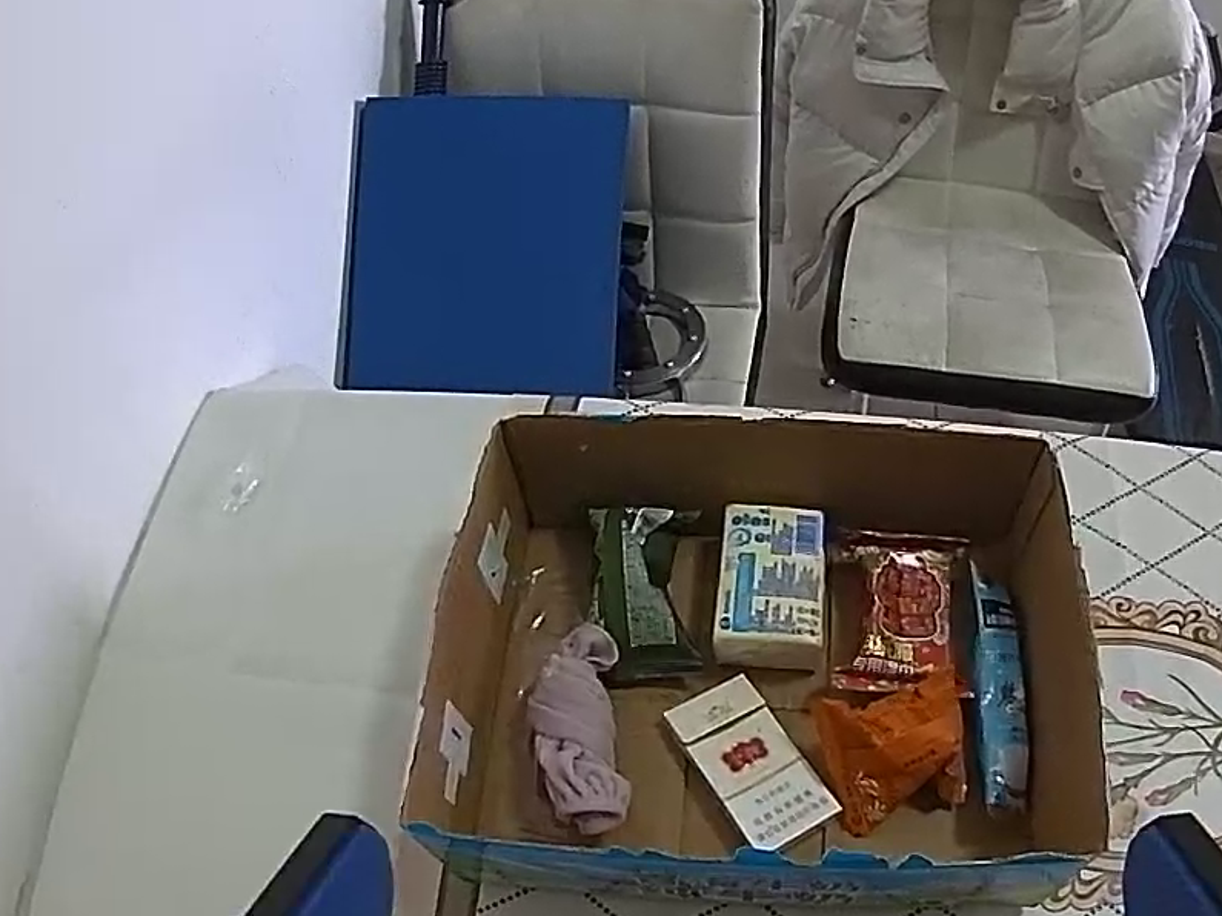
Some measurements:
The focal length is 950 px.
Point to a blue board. (484, 242)
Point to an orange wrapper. (889, 749)
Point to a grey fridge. No grey fridge in view.
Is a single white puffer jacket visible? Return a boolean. True
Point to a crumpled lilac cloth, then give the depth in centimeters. (572, 729), 49.4 cm
